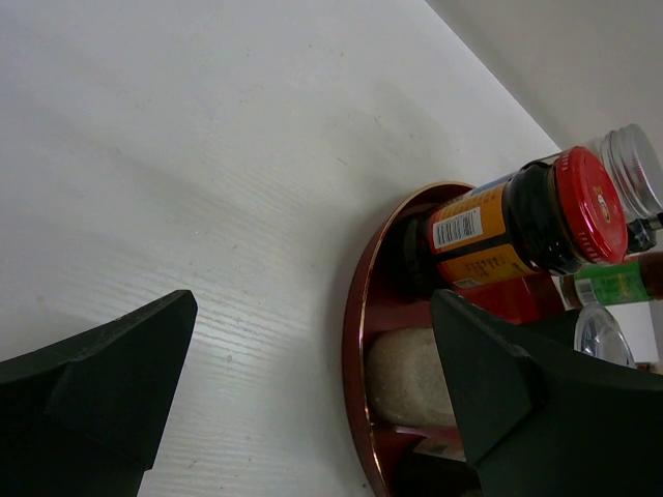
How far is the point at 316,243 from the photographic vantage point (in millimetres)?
266

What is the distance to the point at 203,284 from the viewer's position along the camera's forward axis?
0.21m

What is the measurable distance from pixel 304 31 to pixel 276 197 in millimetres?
148

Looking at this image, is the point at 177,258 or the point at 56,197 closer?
the point at 56,197

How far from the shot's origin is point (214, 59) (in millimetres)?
252

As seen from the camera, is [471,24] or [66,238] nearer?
[66,238]

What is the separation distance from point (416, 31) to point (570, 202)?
306mm

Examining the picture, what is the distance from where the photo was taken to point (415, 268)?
275mm

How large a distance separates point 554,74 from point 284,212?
480 millimetres

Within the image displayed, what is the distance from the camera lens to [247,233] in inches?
9.30

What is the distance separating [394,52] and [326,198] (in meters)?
0.19

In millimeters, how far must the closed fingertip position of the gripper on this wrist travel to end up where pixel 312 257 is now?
113

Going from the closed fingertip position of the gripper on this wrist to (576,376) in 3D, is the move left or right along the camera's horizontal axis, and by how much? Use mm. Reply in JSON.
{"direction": "right", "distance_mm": 48}

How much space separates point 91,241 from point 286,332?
112 millimetres

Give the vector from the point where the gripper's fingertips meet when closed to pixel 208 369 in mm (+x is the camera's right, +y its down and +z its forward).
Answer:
(-53, 41, 54)

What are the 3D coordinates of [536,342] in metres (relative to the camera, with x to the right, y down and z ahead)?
(0.048, 0.020, 0.091)

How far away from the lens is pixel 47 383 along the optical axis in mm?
73

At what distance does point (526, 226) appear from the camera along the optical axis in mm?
214

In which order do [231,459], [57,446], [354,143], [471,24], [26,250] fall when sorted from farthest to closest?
[471,24]
[354,143]
[231,459]
[26,250]
[57,446]

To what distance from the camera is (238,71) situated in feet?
0.86

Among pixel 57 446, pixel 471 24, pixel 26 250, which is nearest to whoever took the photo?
pixel 57 446

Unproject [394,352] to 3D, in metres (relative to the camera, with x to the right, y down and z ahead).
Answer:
(0.043, 0.060, 0.247)

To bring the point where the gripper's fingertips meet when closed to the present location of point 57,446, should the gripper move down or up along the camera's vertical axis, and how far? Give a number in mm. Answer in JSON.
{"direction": "down", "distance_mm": 20}

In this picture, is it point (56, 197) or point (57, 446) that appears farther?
point (56, 197)

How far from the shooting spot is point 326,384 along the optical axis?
24.5cm

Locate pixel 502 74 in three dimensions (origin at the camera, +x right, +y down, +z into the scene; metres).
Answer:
(0.240, -0.242, 0.537)

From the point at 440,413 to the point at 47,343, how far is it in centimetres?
19.9
